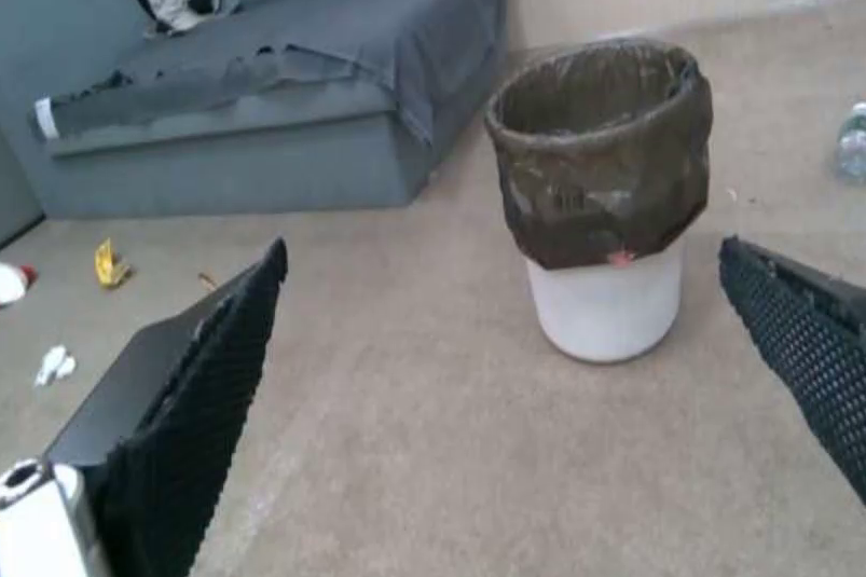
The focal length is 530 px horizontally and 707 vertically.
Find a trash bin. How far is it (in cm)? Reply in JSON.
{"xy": [616, 228], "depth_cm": 56.8}
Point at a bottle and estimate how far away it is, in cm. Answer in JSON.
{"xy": [861, 131], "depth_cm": 82.6}
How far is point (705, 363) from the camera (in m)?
0.643
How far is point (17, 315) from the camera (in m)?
1.257
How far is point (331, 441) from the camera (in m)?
0.706
